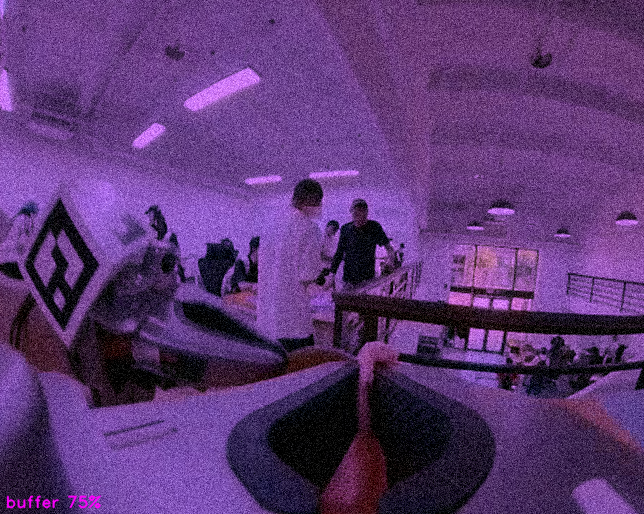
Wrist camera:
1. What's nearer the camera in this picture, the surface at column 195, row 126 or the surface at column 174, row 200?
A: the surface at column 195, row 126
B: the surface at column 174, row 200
A
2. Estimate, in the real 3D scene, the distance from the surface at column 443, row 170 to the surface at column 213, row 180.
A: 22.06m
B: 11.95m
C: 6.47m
C
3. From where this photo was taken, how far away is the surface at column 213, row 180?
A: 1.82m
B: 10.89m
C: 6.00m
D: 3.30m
C
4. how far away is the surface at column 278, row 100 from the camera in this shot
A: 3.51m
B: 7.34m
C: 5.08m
A
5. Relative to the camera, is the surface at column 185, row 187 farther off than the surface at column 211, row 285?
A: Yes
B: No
A
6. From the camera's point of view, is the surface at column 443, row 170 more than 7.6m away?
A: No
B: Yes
A
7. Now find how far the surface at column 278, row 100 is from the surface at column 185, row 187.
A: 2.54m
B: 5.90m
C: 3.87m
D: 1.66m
C
